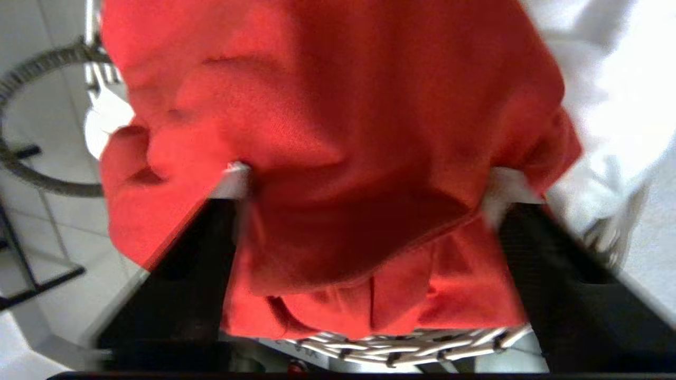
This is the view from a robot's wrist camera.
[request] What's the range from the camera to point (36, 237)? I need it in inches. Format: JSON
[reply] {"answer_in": 45.3}
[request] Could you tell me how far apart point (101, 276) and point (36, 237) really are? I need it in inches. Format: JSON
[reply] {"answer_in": 11.4}
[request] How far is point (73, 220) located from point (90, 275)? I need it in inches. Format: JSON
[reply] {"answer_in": 8.9}
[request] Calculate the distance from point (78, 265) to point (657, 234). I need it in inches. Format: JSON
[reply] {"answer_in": 57.3}
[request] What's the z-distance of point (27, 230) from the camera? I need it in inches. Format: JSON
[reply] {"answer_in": 45.7}
